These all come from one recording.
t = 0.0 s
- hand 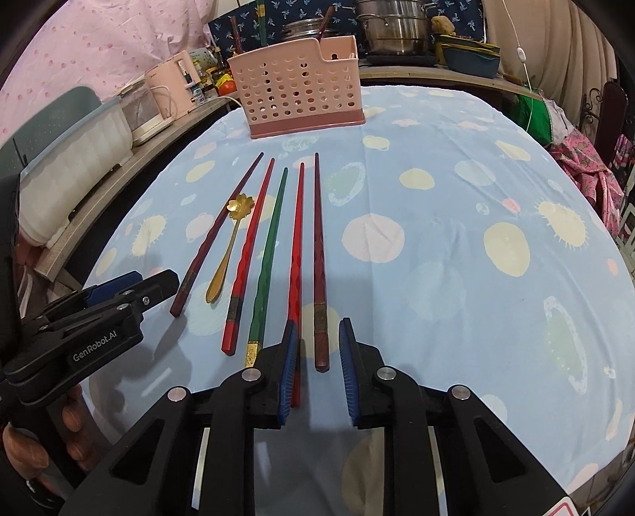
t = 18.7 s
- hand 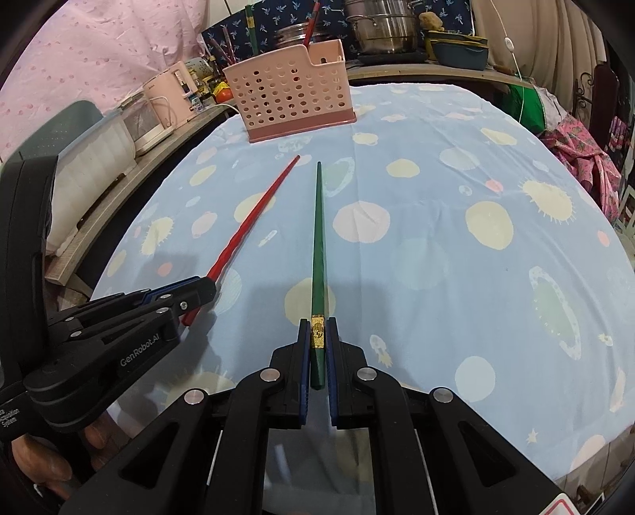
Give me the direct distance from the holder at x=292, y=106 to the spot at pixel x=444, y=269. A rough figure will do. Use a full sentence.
The real-world distance between the holder at x=292, y=106 and the spot at pixel x=444, y=269 is approximately 33 centimeters.
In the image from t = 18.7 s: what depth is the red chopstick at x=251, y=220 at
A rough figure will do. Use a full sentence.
The distance between the lens and the red chopstick at x=251, y=220 is 22 centimeters.
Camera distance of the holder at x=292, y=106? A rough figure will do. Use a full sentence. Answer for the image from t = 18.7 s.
Measured from the camera, the holder at x=292, y=106 is 33 centimeters away.
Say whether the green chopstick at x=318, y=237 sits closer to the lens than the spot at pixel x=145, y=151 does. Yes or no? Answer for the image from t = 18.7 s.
Yes.
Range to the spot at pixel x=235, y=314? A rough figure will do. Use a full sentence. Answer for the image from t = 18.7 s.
The range from the camera to the spot at pixel x=235, y=314 is 16 centimeters.
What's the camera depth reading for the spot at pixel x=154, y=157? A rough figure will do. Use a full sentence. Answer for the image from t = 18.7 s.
The camera is separated from the spot at pixel x=154, y=157 by 44 centimeters.
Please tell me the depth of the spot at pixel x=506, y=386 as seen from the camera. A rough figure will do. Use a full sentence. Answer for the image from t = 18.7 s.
Seen from the camera, the spot at pixel x=506, y=386 lies at a depth of 9 centimeters.
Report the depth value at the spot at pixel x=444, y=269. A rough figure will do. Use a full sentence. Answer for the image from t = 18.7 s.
Relative to the camera, the spot at pixel x=444, y=269 sits at a depth of 15 centimeters.
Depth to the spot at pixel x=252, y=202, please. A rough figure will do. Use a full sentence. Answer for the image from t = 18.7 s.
Relative to the camera, the spot at pixel x=252, y=202 sits at a depth of 25 centimeters.
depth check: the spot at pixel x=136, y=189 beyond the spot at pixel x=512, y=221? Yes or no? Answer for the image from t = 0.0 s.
Yes.
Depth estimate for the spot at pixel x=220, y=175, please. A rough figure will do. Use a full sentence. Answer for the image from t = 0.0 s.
The camera sees the spot at pixel x=220, y=175 at a depth of 30 centimeters.
